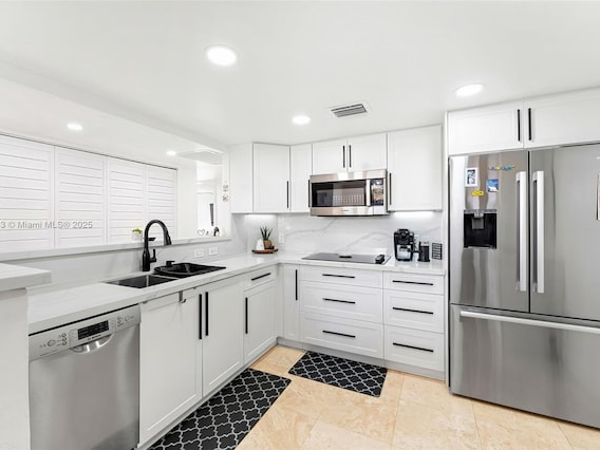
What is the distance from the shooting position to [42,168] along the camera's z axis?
3280mm

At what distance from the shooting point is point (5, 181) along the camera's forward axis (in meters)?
2.97

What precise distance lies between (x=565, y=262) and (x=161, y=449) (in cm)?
279

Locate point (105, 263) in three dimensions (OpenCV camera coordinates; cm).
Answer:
(-143, 28, 202)

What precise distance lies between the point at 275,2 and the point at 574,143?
2.10m

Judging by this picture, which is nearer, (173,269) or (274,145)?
(173,269)

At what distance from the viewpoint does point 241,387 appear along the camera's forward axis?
2233mm

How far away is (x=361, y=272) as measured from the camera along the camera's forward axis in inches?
102

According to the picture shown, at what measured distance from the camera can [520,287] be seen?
1954 millimetres

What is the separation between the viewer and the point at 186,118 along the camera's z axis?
94.3 inches

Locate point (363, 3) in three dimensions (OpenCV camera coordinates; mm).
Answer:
(261, -907, 1147)

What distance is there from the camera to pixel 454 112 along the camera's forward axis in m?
2.23

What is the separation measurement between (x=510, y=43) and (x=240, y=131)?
214 cm

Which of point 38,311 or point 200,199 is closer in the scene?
point 38,311

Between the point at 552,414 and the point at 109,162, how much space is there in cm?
537

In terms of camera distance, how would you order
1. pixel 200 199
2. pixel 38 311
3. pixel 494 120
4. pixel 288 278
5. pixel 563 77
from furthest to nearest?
pixel 200 199 > pixel 288 278 > pixel 494 120 > pixel 563 77 > pixel 38 311

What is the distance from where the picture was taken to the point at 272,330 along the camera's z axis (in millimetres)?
2866

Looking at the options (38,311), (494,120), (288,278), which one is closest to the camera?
(38,311)

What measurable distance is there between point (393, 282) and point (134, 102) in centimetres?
253

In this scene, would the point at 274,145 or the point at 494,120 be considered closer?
the point at 494,120

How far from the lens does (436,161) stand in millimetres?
2609

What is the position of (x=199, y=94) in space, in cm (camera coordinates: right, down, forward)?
(-70, -91, 193)

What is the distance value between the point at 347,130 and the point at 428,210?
112 centimetres
